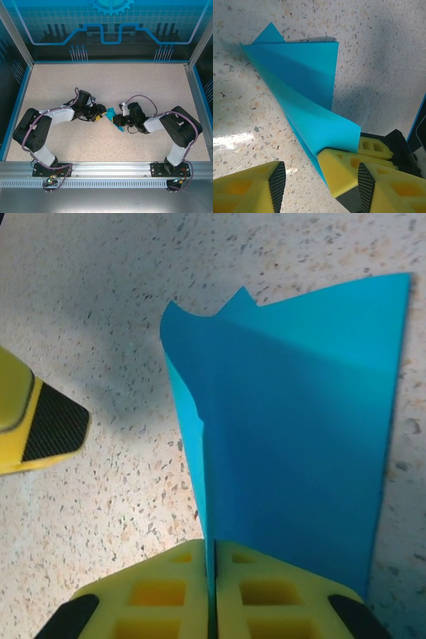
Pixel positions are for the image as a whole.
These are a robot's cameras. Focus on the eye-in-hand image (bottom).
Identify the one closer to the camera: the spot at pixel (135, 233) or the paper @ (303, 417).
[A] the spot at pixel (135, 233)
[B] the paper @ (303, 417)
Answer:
B
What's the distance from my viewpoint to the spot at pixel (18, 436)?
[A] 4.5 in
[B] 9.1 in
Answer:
A
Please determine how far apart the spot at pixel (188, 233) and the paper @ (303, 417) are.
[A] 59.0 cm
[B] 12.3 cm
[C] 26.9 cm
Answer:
B
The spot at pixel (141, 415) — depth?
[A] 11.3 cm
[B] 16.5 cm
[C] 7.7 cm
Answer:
B
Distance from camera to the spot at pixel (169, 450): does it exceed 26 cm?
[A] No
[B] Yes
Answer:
A
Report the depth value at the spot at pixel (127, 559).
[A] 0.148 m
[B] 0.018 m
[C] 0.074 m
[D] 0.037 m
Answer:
A
